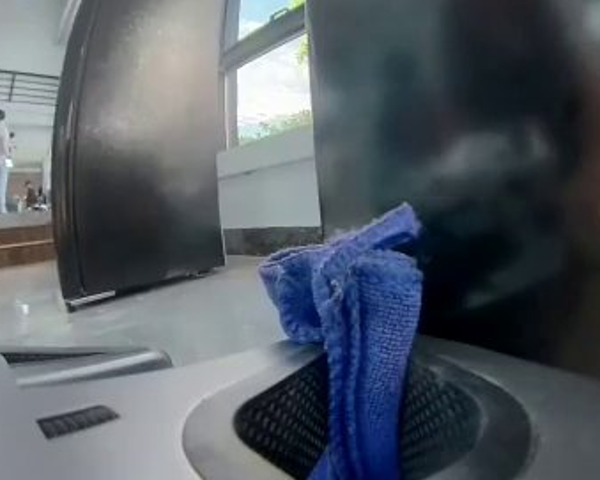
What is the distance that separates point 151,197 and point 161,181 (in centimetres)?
4.7

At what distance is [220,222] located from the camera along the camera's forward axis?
0.77 meters

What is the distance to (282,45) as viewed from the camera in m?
1.19

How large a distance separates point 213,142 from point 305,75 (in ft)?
2.25

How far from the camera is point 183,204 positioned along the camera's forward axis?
69.1 centimetres

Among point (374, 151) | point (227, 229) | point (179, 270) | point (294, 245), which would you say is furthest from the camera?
point (227, 229)

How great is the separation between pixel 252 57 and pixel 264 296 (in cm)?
138.2

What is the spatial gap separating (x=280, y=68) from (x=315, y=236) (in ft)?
3.19

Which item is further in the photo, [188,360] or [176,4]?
[176,4]

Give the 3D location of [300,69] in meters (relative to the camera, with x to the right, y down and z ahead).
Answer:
(-0.030, -0.809, 1.138)

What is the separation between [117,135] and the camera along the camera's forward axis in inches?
21.78

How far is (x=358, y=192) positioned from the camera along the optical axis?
0.11m

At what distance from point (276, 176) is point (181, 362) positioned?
63.9 centimetres

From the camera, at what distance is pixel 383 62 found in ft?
0.30

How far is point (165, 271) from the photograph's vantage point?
0.67m

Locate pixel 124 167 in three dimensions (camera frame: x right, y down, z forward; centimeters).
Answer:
(-41.2, -15.2, 57.7)

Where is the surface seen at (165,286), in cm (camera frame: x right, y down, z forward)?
(-34.7, 12.2, 68.8)

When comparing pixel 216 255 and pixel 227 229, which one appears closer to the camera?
pixel 216 255

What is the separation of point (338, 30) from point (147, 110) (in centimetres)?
66.8

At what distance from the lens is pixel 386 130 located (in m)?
0.10

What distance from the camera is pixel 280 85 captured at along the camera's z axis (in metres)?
1.24

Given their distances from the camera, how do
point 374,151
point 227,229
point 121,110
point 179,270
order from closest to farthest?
point 374,151, point 121,110, point 179,270, point 227,229

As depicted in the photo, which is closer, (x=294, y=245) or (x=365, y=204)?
(x=365, y=204)
